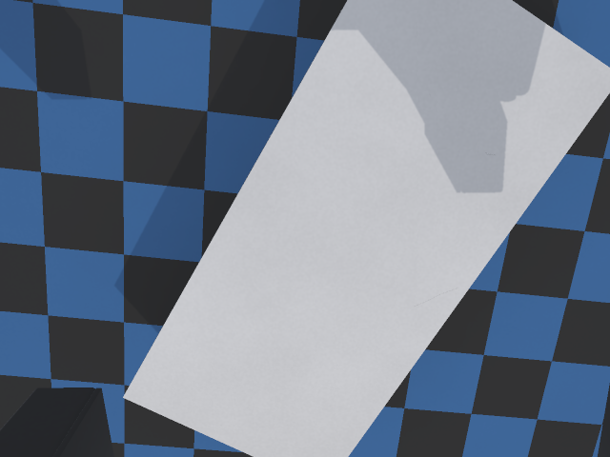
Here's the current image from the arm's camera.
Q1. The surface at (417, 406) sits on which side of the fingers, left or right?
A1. For alignment with the surface at (417, 406), the direction of travel is right.

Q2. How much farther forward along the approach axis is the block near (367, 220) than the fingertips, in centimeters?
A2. The remaining forward travel before the fingers are even with the block near (367, 220) is 5.2 cm.

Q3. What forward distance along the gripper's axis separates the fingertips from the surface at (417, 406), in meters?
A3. The remaining forward travel before the fingers are even with the surface at (417, 406) is 0.080 m.

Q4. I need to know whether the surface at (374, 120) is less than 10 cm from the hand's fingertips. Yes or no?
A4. yes

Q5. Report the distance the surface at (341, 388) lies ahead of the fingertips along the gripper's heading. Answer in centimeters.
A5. The remaining forward travel before the fingers are even with the surface at (341, 388) is 5.0 cm.

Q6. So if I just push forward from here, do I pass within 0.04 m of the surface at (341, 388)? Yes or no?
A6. yes

